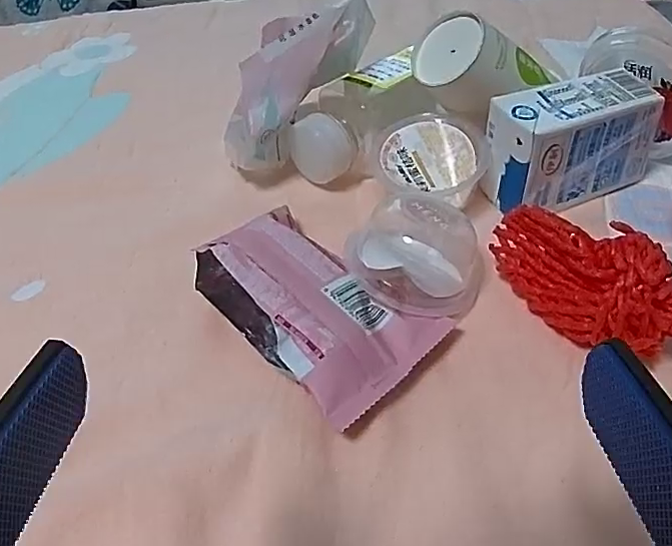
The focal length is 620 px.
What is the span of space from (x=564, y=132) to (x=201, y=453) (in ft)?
0.770

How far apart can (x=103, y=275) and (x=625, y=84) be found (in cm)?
32.4

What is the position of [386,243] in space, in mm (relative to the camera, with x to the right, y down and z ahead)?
(24, -14, 301)

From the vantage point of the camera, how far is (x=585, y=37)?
53.3 cm

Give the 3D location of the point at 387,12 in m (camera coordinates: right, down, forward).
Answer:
(0.053, -0.261, 0.582)

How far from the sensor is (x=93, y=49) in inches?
22.02

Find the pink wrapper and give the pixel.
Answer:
(321,318)

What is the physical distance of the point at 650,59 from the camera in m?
0.333

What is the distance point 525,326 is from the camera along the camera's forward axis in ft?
0.943

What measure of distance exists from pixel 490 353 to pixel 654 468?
19.5 cm

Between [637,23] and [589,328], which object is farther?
[637,23]

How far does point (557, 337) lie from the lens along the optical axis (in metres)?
0.281

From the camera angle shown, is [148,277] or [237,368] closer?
[237,368]

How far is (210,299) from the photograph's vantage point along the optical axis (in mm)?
295

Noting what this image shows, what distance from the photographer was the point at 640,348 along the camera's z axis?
24.2 cm

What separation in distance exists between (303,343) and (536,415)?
104 mm

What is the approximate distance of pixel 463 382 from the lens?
0.268m
